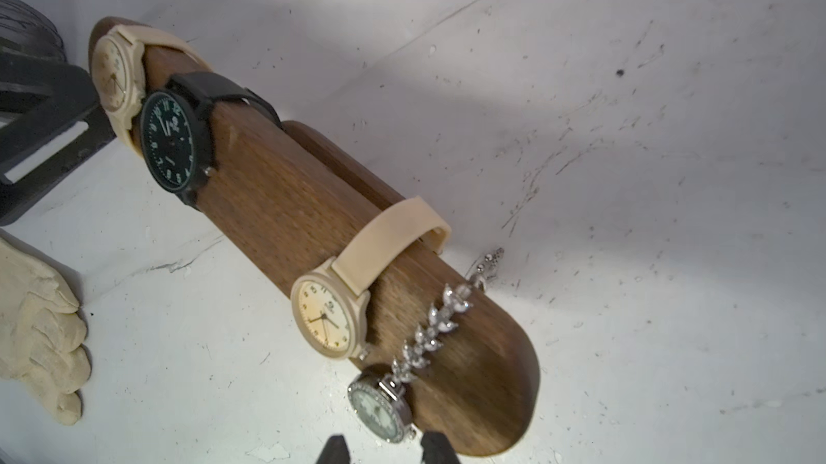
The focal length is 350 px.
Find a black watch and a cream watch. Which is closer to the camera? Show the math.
Black watch: pixel (178, 143), depth: about 14.4 cm
Cream watch: pixel (329, 295), depth: about 11.9 cm
Compare the depths: 11.9 < 14.4
Closer to the camera: cream watch
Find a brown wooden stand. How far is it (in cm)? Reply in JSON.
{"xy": [287, 194], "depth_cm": 13.4}
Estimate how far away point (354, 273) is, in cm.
11.4
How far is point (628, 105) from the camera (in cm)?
16.0
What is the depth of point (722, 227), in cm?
15.0
